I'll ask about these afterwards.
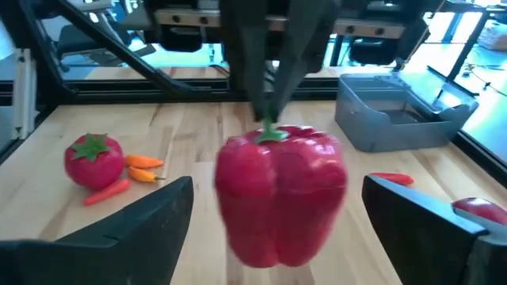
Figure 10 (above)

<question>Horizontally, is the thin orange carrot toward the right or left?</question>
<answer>left</answer>
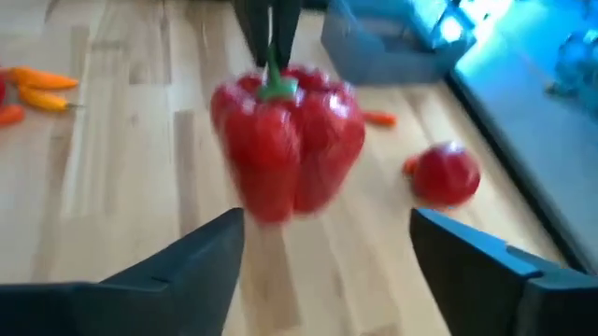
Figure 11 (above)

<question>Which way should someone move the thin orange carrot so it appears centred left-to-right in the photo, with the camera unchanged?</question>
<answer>right</answer>
